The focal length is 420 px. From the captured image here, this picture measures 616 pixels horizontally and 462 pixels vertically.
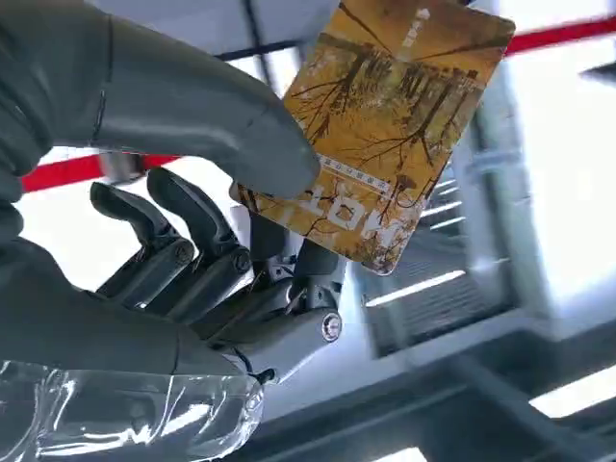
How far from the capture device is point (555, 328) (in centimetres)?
292.0

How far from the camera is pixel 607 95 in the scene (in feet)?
8.985

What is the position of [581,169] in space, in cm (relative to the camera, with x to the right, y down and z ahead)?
(185.5, -41.4, 279.8)

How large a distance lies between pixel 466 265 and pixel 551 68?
1394 mm

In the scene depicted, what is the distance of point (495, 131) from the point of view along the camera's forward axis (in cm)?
270.1

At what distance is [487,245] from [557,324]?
791 mm

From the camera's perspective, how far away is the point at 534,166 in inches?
109.10

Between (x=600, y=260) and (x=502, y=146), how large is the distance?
3.612ft

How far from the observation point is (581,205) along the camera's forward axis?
283.3 cm

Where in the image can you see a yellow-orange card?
[381,134]

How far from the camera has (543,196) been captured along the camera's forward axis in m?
2.806

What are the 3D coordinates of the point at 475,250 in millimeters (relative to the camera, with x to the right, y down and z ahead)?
(1142, 135, 2822)

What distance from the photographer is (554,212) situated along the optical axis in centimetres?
282.4

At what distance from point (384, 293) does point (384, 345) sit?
346 mm

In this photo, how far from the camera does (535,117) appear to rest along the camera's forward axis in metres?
2.725
